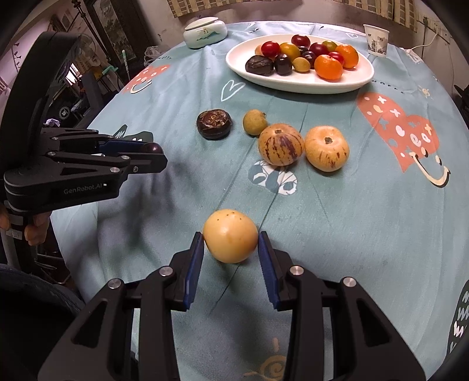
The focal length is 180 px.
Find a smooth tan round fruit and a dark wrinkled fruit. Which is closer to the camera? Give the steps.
Smooth tan round fruit: pixel (230, 233), depth ≈ 10.5 cm
Dark wrinkled fruit: pixel (214, 123), depth ≈ 19.2 cm
Comparison: 10.5 < 19.2
Closer: smooth tan round fruit
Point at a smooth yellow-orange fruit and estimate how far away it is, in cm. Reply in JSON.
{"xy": [280, 144], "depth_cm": 14.1}
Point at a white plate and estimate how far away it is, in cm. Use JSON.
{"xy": [297, 82], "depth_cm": 17.0}
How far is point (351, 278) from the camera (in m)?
0.06
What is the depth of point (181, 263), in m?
0.08
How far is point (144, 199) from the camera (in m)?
0.19
